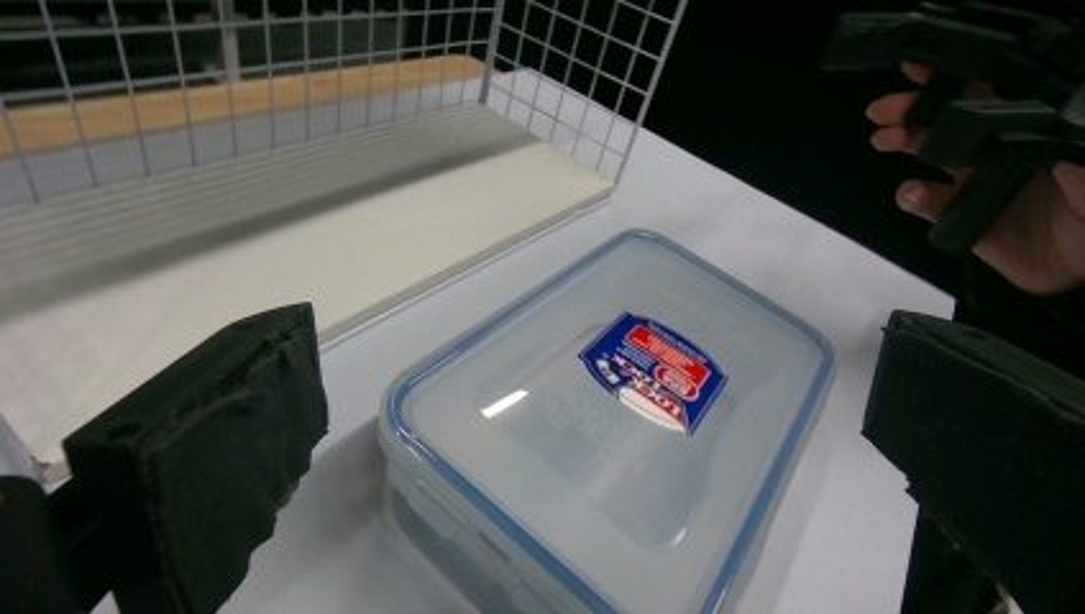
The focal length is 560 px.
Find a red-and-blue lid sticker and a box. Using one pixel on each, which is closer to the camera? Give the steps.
Red-and-blue lid sticker: at (646, 364), depth ≈ 22.5 cm
Box: at (592, 433), depth ≈ 19.4 cm
Comparison: 19.4 < 22.5
Answer: box
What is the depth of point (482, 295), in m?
0.336
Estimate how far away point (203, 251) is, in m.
0.283
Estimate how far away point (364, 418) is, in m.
0.253
